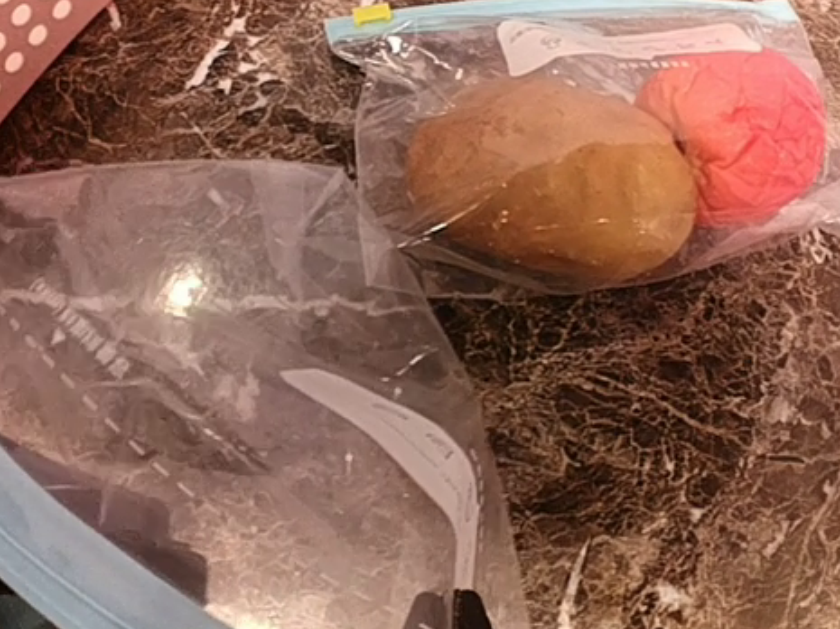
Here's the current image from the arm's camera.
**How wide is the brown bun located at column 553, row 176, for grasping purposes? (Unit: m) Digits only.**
0.054

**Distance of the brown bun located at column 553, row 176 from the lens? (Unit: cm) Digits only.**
15.9

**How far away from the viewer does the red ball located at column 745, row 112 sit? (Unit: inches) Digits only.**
6.5

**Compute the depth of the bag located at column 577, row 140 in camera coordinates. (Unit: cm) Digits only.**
16.0

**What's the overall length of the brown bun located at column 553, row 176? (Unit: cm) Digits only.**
8.6

